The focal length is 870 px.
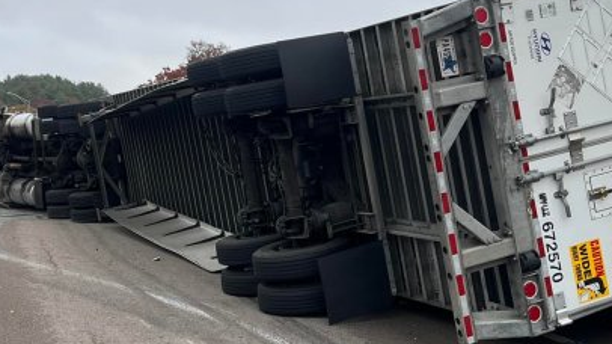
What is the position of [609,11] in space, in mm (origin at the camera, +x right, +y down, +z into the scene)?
(2329, -1231, 6636)

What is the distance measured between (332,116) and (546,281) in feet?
10.1

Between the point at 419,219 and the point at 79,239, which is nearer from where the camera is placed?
the point at 419,219

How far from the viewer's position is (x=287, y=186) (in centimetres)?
890

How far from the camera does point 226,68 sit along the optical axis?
843 cm

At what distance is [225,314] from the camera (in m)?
8.41

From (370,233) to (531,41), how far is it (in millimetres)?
2681

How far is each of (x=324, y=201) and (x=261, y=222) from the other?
138 cm

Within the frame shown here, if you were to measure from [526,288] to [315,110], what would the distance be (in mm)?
3147

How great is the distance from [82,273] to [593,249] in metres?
6.68

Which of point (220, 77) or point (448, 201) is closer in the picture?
point (448, 201)

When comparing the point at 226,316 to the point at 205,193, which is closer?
the point at 226,316

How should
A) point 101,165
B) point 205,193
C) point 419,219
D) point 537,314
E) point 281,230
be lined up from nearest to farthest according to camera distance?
1. point 537,314
2. point 419,219
3. point 281,230
4. point 205,193
5. point 101,165

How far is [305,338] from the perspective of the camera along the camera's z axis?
7.34 metres

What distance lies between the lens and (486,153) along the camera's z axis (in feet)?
21.2

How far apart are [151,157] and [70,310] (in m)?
7.88

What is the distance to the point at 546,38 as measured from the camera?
20.9ft

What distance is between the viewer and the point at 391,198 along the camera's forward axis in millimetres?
7744

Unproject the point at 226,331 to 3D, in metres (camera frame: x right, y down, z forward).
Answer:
(-0.68, 1.37, 7.63)

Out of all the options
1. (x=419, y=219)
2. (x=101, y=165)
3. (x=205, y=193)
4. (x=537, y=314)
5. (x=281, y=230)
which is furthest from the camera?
(x=101, y=165)

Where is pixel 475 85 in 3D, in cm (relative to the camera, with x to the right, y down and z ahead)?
(123, -63, 629)

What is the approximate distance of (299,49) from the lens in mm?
7864

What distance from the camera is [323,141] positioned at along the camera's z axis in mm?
8854
